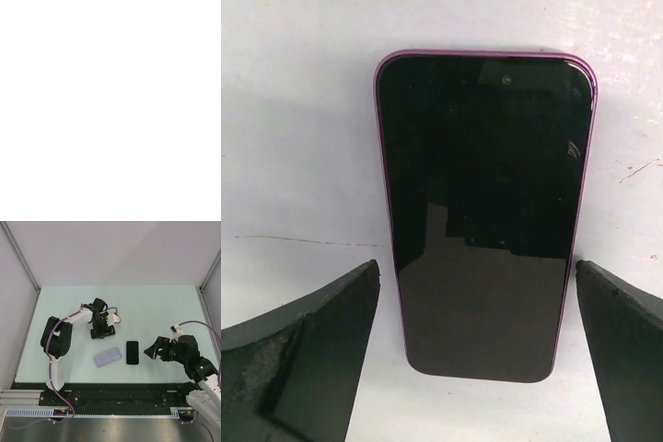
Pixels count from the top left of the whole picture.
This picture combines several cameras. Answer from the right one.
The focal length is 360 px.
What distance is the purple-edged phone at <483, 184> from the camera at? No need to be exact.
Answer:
13 cm from the camera.
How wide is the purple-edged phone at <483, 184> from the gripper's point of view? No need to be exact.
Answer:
Roughly 7 cm.
